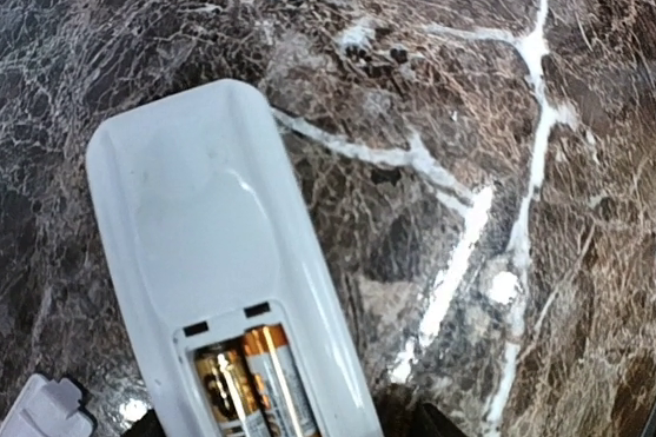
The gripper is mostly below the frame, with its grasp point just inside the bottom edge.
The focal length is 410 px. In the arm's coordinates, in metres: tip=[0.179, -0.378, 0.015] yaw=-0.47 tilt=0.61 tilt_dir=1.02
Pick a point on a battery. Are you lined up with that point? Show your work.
Battery: pixel (277, 383)
Where the gripper would land if lowered straight down: (291, 429)
Gap right in the image ≈ -0.004 m
Gap up in the image ≈ 0.016 m
Image right, in the arm's axes = (cos(yaw), sin(yaw)) = (cos(-0.47), sin(-0.47)) = (0.892, -0.453)
Image up, in the arm's axes = (-sin(yaw), cos(yaw)) = (0.453, 0.892)
Move = gap right × image right + gap up × image up = -0.004 × (0.892, -0.453) + 0.016 × (0.453, 0.892) = (0.004, 0.016) m
New position = tip + move = (0.179, -0.378) + (0.004, 0.016) = (0.183, -0.362) m
Distance to move = √(0.004² + 0.016²) = 0.016 m
Lined up (within 0.02 m)? 0.016 < 0.02, so yes
